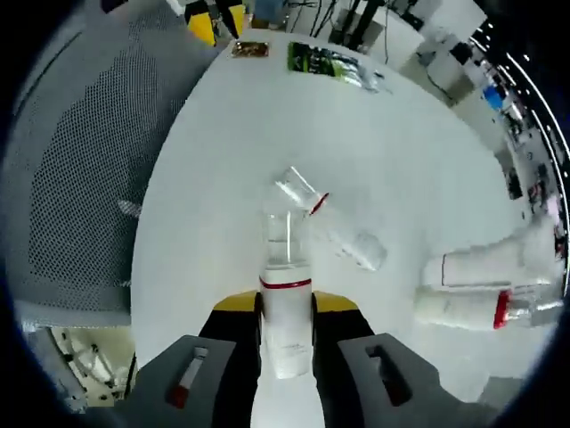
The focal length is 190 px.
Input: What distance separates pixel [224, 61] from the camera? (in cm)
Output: 21.6
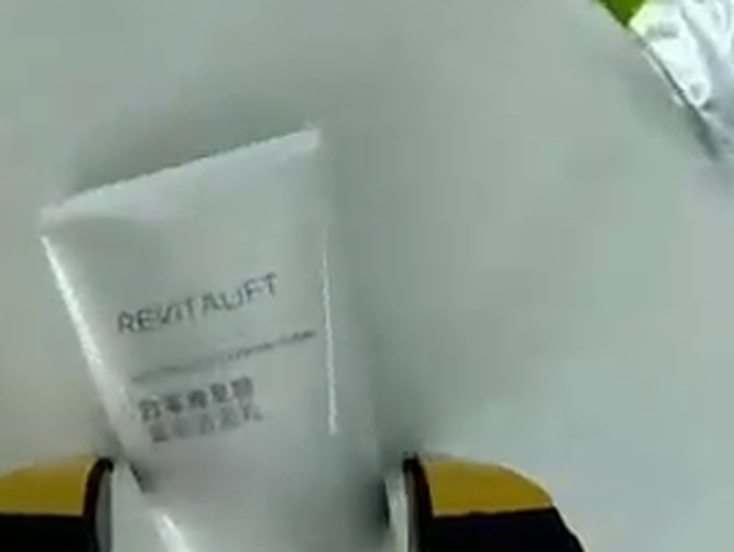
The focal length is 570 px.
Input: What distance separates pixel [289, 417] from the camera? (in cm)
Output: 10.7
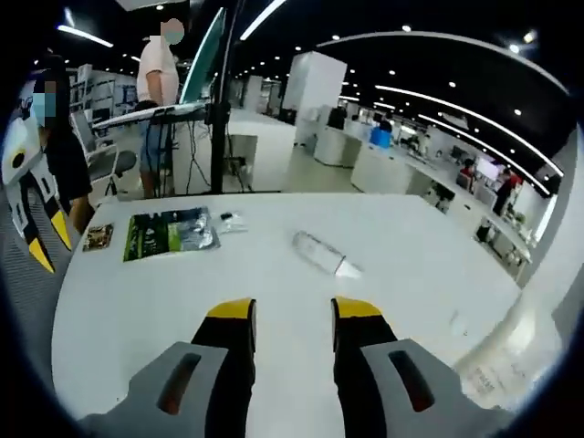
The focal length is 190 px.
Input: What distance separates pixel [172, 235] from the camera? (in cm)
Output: 25.9
